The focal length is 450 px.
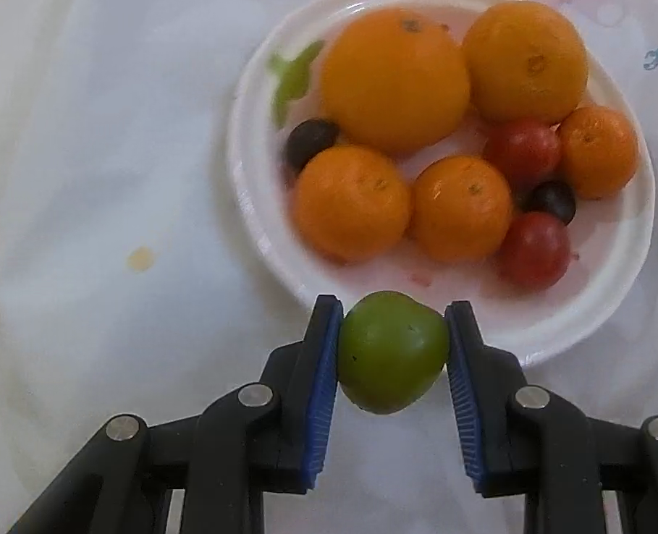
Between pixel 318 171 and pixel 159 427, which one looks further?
pixel 318 171

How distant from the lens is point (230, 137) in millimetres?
167

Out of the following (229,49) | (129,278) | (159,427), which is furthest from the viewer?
(229,49)

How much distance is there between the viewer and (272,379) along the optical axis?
0.096 metres

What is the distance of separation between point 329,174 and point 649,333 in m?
0.165

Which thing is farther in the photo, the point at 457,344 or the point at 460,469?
the point at 460,469

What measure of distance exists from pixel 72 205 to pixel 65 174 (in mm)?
14

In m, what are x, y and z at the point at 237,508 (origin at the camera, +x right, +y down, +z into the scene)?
(-0.015, 0.037, 0.060)

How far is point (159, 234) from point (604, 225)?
0.634 ft

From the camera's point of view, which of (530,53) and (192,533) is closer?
(192,533)

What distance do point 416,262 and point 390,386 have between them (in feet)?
0.267

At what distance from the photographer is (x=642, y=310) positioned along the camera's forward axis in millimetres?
173

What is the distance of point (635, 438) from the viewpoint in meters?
0.066

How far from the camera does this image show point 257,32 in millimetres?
194

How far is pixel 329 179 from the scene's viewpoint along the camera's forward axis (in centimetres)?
15.7

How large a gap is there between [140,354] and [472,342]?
0.116 m

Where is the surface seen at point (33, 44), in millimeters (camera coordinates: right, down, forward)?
(-159, -104, 172)

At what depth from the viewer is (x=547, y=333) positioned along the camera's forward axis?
15.6cm

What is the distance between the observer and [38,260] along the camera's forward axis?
0.149 metres

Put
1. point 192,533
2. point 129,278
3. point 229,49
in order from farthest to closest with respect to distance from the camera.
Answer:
1. point 229,49
2. point 129,278
3. point 192,533

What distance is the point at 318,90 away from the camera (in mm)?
189

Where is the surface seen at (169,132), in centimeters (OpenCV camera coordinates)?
(-6.9, -5.4, 17.5)

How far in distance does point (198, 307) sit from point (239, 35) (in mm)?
129
